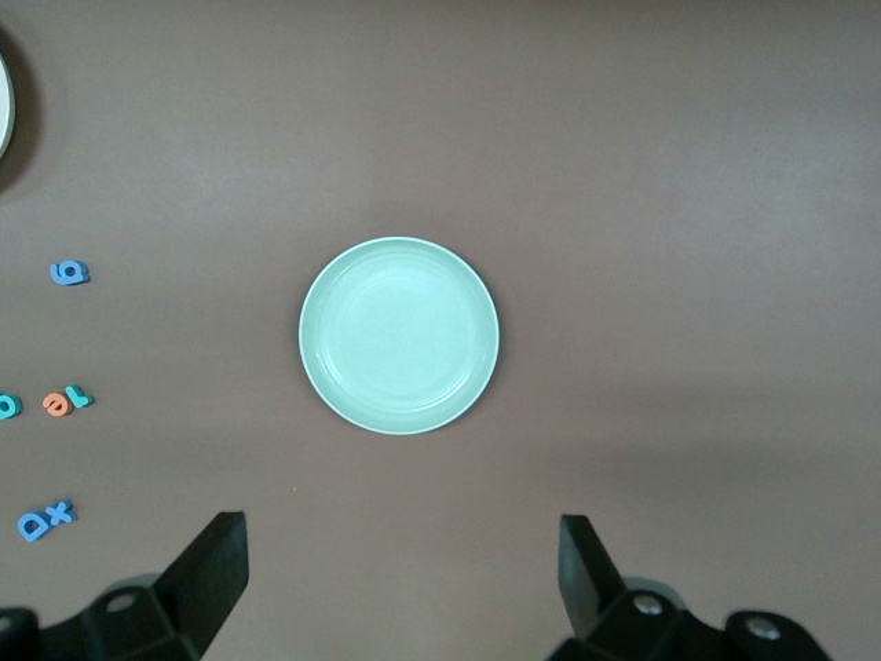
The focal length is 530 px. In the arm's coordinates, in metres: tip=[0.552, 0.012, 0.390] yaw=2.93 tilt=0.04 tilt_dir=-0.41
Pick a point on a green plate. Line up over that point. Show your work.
Green plate: pixel (399, 322)
Spot straight below the gripper: (444, 350)
Gap right in the picture ≈ -0.045 m
Gap up in the picture ≈ 0.028 m
Picture right, in the arm's axes = (cos(yaw), sin(yaw)) = (cos(2.93), sin(2.93)) = (-0.978, 0.210)
Picture up, in the arm's axes = (-sin(yaw), cos(yaw)) = (-0.210, -0.978)
Move = gap right × picture right + gap up × picture up = -0.045 × (-0.978, 0.210) + 0.028 × (-0.210, -0.978) = (0.038, -0.037) m
New position = tip + move = (0.552, 0.012) + (0.038, -0.037) = (0.590, -0.025) m
Distance to move = √(0.038² + (-0.037)²) = 0.053 m
Already lined up (within 0.02 m)? 0.053 ≥ 0.02, so no
